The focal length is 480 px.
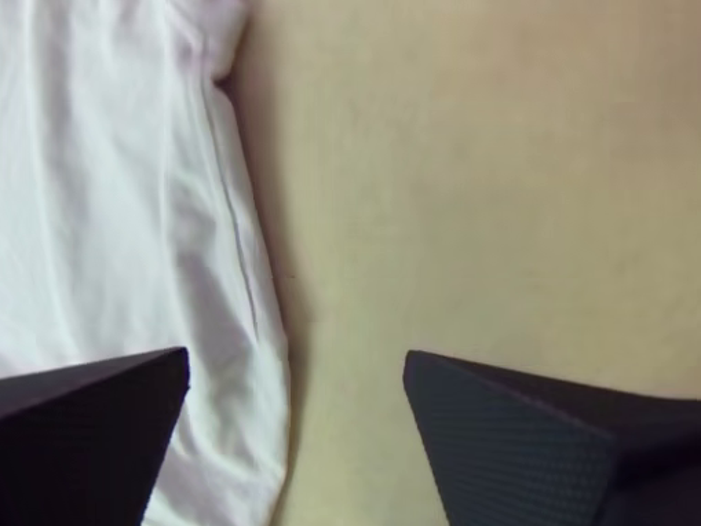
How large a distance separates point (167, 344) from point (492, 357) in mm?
153

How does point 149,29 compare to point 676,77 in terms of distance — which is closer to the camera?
point 676,77

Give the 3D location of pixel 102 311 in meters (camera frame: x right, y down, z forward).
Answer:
(-0.132, 0.028, 0.228)

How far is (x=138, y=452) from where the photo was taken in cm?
8.5

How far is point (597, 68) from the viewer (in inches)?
5.75

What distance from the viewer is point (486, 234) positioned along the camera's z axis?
0.174m

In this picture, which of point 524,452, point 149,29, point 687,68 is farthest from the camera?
point 149,29

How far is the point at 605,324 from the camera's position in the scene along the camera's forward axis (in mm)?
171

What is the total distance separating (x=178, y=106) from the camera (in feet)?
0.612

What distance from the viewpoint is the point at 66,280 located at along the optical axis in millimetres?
230

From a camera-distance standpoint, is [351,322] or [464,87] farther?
[351,322]

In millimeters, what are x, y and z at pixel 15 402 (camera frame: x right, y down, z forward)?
(-46, 21, 52)

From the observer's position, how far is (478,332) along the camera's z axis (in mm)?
185

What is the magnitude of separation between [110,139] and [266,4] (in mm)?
98

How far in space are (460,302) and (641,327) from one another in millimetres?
79

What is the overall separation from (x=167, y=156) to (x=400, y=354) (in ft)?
0.435

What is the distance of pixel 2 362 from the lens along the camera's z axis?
272 mm

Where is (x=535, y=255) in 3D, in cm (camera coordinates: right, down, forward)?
(7.1, -0.2, 17.1)

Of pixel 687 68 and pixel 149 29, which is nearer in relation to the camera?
pixel 687 68

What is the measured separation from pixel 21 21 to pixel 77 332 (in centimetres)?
18.6

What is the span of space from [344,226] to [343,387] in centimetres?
7.3

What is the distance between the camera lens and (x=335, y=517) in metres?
0.230

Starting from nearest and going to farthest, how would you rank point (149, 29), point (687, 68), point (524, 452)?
point (524, 452), point (687, 68), point (149, 29)
